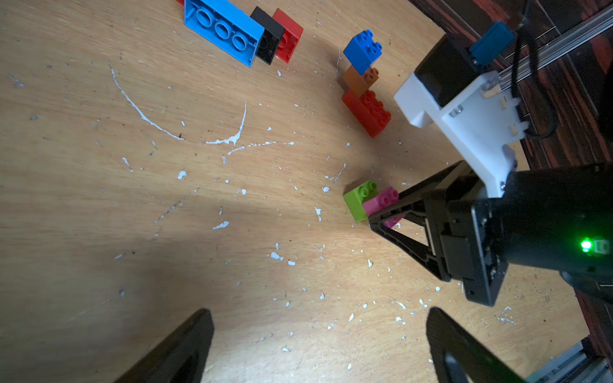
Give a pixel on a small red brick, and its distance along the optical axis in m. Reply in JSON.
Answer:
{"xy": [288, 34], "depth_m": 0.234}

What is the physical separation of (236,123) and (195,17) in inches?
3.88

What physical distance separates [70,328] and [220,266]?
78mm

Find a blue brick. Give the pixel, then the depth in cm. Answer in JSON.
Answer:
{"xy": [363, 49], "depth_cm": 23.5}

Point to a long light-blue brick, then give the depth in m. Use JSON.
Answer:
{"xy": [220, 29], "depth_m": 0.208}

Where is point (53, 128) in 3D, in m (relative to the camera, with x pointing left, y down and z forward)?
(0.157, -0.036, 0.143)

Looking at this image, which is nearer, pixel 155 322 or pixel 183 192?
pixel 155 322

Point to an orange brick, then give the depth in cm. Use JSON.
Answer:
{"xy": [360, 79], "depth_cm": 25.6}

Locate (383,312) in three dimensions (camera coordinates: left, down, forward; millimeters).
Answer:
(-78, 115, 219)

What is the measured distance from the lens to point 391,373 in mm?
203

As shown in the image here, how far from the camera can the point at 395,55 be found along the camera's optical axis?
394mm

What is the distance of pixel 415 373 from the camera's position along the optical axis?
0.706 feet

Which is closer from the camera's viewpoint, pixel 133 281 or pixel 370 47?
pixel 133 281

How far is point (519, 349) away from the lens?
1.026 ft

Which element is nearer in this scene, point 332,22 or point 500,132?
point 500,132

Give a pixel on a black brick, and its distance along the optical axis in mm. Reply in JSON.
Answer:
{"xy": [269, 34], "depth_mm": 221}

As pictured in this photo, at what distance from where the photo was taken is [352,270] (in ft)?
0.71

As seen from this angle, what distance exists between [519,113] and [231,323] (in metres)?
0.22

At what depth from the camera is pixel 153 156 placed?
0.16 meters

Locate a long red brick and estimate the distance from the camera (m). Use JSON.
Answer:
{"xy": [367, 113], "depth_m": 0.274}

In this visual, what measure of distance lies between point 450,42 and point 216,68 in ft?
0.62

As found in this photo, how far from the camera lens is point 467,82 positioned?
0.12 metres

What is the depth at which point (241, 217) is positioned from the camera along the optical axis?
181 mm
